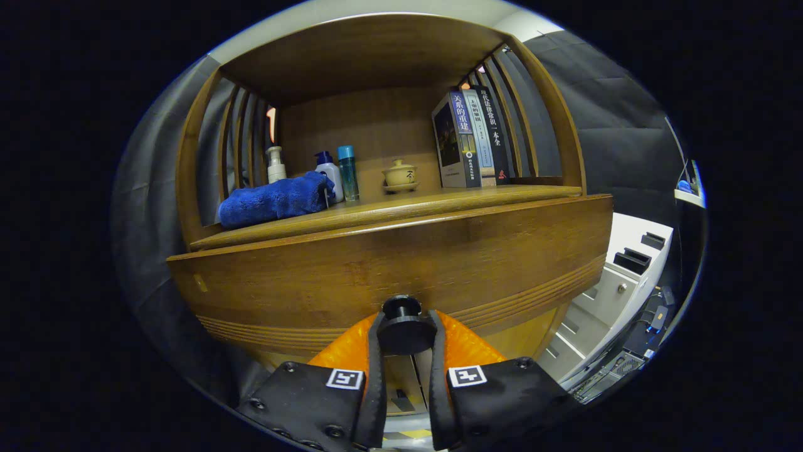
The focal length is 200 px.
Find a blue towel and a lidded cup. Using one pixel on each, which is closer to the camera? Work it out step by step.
Blue towel: at (274, 199), depth ≈ 22.9 cm
Lidded cup: at (399, 174), depth ≈ 45.3 cm
Comparison: 22.9 < 45.3
Answer: blue towel
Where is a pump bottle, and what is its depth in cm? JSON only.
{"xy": [275, 164], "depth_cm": 39.4}
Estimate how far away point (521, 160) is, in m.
0.332
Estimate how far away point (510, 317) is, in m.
0.170
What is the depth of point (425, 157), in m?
0.527
